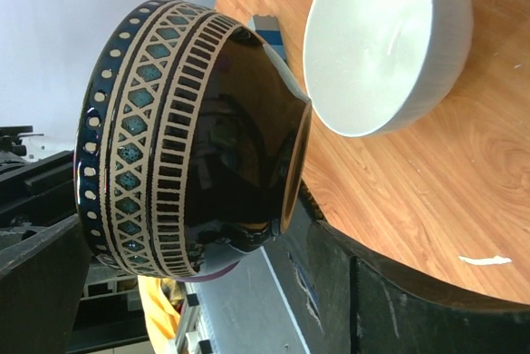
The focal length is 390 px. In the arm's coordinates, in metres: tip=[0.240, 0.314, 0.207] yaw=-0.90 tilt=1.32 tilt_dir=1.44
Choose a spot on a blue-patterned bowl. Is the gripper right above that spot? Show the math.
Blue-patterned bowl: at (194, 126)
Going straight down, the gripper lands at: (528, 194)
Gap right in the image ≈ 0.029 m (measured parallel to the ground, though from here the point appears left of the landing spot)
Gap up in the image ≈ 0.036 m
Image right, in the arm's axes = (cos(yaw), sin(yaw)) = (cos(-0.90), sin(-0.90)) = (0.622, -0.783)
Image up, in the arm's axes = (-sin(yaw), cos(yaw)) = (0.783, 0.622)
Move = gap right · image right + gap up · image up = 0.029 · (0.622, -0.783) + 0.036 · (0.783, 0.622) = (0.046, 0.000) m
Goal = tip + move = (0.240, 0.314) + (0.046, 0.000) = (0.286, 0.314) m
Length of the move = √(0.046² + 0.000²) = 0.046 m
Lined up (within 0.02 m)? 0.046 ≥ 0.02, so no
